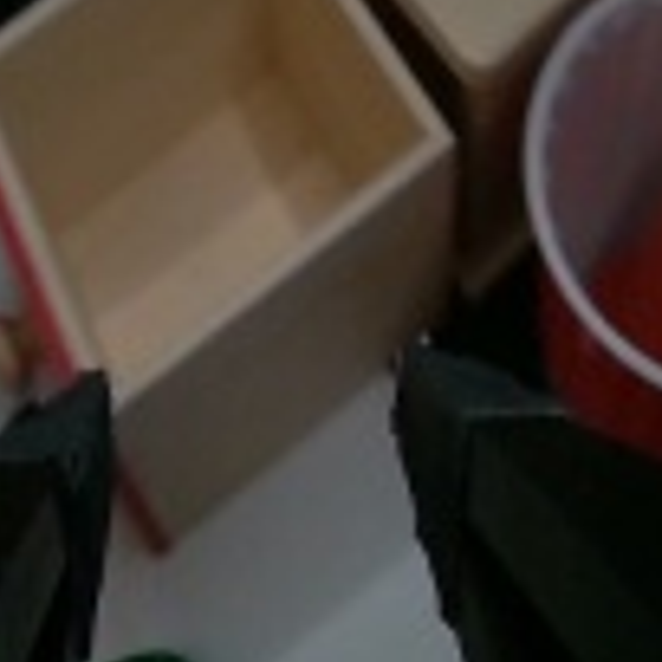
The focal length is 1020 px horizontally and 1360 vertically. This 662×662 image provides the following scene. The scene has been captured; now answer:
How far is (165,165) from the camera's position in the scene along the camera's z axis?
401mm

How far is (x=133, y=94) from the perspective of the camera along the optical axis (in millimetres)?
373

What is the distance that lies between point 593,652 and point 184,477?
24.0 centimetres

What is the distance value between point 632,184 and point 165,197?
171 millimetres

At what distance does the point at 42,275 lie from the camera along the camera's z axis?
0.963 feet

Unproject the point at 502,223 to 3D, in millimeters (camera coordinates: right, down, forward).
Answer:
(59, -28, 365)

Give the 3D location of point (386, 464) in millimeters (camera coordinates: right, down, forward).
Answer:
(18, 34, 355)

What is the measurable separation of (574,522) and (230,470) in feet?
0.825

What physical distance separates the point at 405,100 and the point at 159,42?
10.8 cm

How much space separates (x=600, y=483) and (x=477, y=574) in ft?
0.088

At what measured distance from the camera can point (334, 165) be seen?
39.3cm

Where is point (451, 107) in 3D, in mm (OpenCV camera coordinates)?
(36, -51, 314)

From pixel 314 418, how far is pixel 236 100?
0.362 ft

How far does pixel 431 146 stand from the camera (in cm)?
30.1

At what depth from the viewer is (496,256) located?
1.240ft

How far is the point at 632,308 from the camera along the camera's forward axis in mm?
334

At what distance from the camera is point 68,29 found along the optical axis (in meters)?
0.336

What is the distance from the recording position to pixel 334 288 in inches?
12.34
